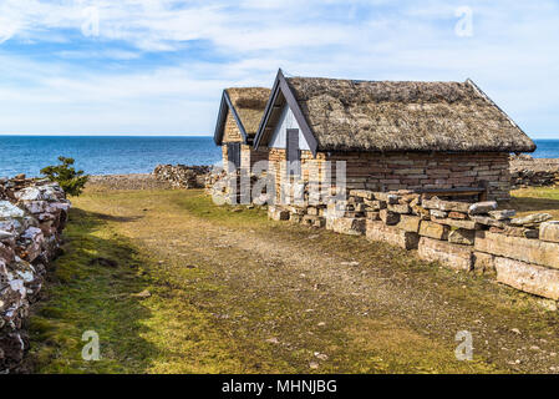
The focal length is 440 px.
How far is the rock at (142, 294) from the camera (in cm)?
739.1
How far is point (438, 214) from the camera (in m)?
9.090
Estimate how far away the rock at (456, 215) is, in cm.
864.1
